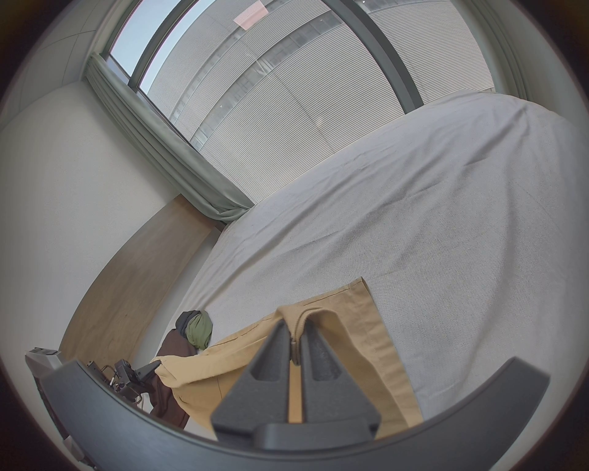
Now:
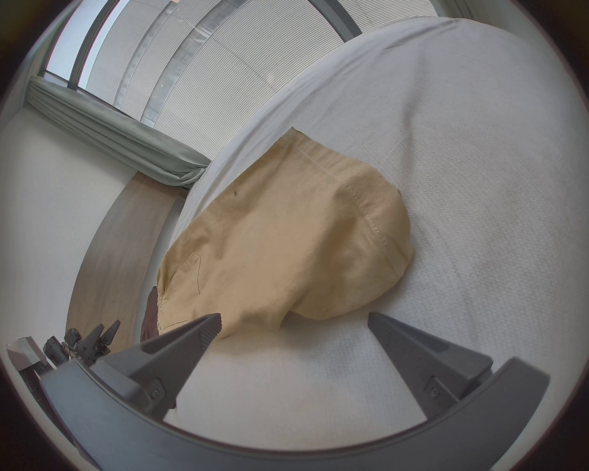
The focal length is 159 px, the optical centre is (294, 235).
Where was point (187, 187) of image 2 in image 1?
[224, 221]
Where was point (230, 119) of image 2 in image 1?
[279, 169]
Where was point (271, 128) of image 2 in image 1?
[328, 227]
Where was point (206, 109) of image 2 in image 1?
[258, 154]
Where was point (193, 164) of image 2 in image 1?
[235, 203]
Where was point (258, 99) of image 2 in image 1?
[310, 156]
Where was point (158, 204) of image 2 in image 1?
[193, 233]
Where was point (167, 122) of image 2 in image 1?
[218, 157]
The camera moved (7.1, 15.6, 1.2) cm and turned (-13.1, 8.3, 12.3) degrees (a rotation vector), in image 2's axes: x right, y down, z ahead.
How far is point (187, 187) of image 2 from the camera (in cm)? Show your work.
In image 1: (224, 221)
Lens distortion: too large to triangulate
Estimated depth ≈ 108.6 cm
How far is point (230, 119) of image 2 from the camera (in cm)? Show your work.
In image 1: (279, 169)
Lens distortion: too large to triangulate
Estimated depth ≈ 89.3 cm
